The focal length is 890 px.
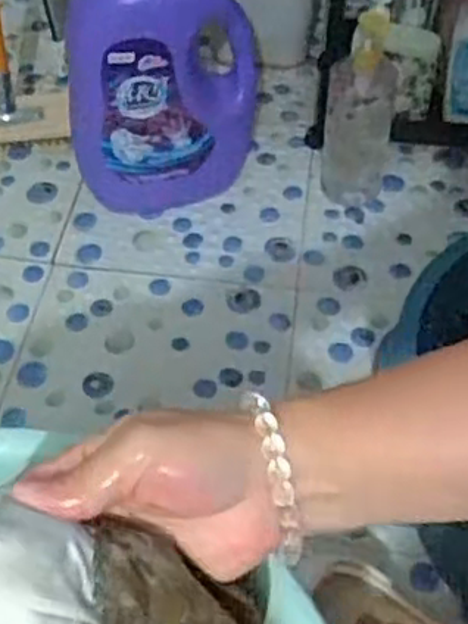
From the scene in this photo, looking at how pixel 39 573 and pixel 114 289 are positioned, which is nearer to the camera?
pixel 39 573

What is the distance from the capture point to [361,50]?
3.291 ft

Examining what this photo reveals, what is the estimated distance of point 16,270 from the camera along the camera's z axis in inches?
41.95

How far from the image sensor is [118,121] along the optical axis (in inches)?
38.73

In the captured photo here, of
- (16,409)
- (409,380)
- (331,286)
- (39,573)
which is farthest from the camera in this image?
(331,286)

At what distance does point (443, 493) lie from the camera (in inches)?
13.89

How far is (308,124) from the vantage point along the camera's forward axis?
1216 mm

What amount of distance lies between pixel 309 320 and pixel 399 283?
4.62 inches

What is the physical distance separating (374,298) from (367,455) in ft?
2.297

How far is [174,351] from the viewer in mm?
993

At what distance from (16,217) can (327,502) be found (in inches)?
33.26

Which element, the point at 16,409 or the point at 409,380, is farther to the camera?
the point at 16,409

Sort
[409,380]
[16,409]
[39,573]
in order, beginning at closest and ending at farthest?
[39,573], [409,380], [16,409]

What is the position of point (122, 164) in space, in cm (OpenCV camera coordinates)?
(-13.1, -17.5, 103.5)

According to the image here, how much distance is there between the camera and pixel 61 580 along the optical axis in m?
0.328

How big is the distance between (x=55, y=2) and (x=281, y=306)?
0.547 m

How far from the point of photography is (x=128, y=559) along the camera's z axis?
34.1 cm

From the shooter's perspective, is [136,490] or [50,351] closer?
[136,490]

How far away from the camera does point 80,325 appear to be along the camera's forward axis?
1.014 metres

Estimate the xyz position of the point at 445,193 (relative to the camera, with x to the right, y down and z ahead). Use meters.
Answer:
(0.263, -0.150, 1.129)

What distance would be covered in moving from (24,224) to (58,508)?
2.687ft

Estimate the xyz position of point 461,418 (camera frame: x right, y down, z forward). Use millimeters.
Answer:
(84, 38, 350)
